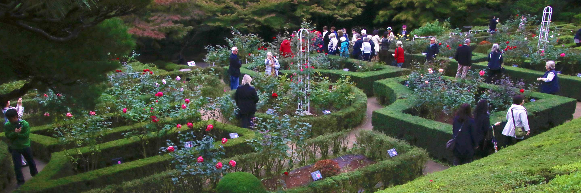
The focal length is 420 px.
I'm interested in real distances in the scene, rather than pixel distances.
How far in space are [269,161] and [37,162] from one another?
400cm

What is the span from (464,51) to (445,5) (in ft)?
46.6

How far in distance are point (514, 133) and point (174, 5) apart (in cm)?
1352

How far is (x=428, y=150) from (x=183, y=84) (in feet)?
21.9

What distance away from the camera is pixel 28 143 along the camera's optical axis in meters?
5.96

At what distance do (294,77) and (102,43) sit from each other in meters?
4.81

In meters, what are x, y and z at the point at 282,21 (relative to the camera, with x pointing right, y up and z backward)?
(-0.40, 3.82, -21.09)

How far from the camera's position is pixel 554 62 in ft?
27.9

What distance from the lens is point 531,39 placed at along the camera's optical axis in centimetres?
1564

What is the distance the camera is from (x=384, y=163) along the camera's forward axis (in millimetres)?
5398

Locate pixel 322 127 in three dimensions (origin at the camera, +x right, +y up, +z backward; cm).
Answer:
(59, -58, -766)

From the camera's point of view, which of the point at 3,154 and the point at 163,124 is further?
the point at 163,124

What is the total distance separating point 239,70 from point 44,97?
185 inches

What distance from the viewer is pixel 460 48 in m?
10.5

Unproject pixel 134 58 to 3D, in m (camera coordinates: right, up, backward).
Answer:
(-5.49, 1.33, -14.66)

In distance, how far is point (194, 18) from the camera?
1878cm

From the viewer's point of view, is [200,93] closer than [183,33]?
Yes

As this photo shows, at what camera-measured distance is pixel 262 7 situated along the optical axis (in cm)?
1986

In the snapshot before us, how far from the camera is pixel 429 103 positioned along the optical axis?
776 cm

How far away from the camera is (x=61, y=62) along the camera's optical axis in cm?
377

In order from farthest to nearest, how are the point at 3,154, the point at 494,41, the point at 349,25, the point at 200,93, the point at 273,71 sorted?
the point at 349,25
the point at 494,41
the point at 273,71
the point at 200,93
the point at 3,154

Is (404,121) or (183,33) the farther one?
(183,33)

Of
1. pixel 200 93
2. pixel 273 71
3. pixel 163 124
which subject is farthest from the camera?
pixel 273 71
